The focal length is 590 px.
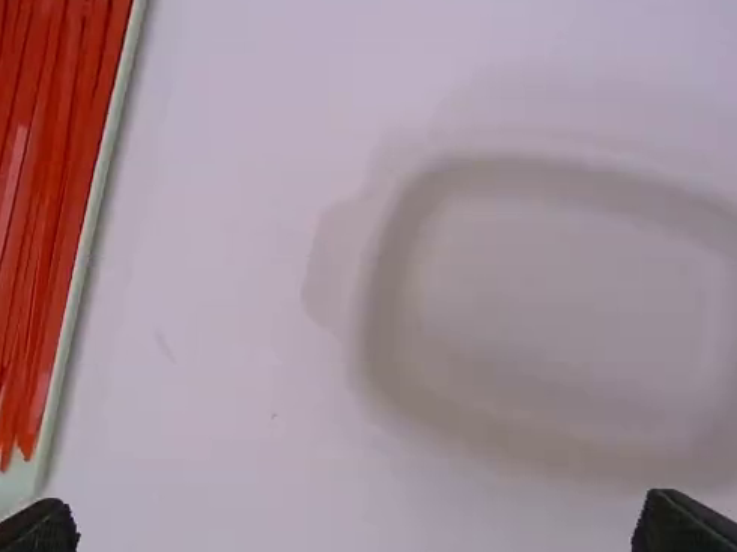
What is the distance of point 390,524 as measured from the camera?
0.965 feet

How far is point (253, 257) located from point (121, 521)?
163mm

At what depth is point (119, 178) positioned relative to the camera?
1.084 feet

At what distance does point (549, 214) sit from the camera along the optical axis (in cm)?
29.5

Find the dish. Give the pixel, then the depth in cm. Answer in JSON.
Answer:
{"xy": [578, 322], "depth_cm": 28.8}

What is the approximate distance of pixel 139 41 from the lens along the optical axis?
1.103ft

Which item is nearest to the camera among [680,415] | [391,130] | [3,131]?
[680,415]

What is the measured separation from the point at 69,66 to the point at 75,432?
0.205 metres

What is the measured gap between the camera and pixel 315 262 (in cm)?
31.2

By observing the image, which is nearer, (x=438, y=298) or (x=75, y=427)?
(x=438, y=298)

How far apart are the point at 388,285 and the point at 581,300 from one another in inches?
3.73

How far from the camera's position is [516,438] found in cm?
28.8

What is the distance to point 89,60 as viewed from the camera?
12.98 inches

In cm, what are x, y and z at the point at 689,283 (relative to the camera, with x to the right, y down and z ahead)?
(15.2, 0.4, 28.1)

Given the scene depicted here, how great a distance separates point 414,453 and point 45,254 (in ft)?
0.754

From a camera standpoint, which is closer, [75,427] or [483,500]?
[483,500]

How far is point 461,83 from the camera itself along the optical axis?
12.18 inches

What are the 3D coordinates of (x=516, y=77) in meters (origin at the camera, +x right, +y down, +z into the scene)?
(0.075, -0.100, 0.306)
